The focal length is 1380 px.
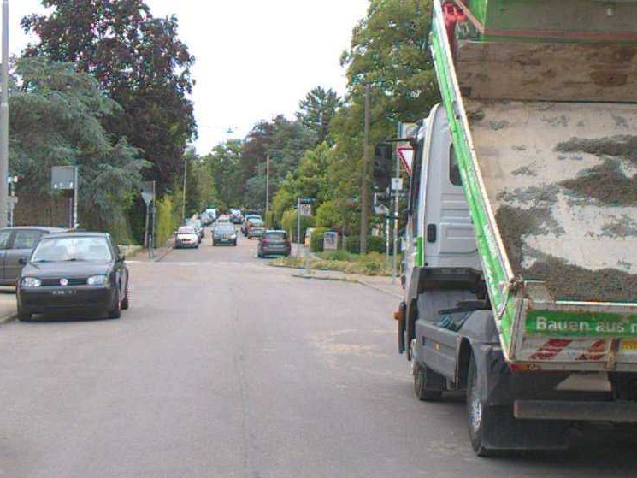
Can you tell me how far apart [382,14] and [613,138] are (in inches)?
2498

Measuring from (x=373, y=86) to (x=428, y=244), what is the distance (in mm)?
63254

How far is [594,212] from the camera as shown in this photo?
30.9 feet

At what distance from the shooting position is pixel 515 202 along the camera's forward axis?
9.50 m

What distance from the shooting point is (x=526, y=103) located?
1064 cm

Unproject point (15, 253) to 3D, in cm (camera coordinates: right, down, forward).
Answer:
(-678, 31, 3063)

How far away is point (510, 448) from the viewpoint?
907cm

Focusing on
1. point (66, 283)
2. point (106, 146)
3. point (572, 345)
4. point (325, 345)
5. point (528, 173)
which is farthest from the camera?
point (106, 146)

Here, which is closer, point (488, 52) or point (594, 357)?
point (594, 357)

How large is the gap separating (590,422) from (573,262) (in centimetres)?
114

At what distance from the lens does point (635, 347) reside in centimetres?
809

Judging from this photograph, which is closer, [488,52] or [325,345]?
[488,52]

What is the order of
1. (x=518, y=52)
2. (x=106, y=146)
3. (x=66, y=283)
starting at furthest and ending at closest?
1. (x=106, y=146)
2. (x=66, y=283)
3. (x=518, y=52)

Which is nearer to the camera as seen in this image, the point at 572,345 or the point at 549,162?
the point at 572,345

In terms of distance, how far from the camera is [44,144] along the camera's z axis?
230ft

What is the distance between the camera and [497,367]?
9027mm

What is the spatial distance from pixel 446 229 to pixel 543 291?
4.57 metres

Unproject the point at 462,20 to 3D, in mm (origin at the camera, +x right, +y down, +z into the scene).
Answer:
(1109, -1620, 10745)

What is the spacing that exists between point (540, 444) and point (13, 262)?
22.9 m

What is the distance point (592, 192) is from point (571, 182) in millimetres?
171

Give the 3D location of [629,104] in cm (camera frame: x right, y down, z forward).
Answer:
(239, -99, 1075)

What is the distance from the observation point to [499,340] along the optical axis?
901cm

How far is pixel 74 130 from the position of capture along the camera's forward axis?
71140mm
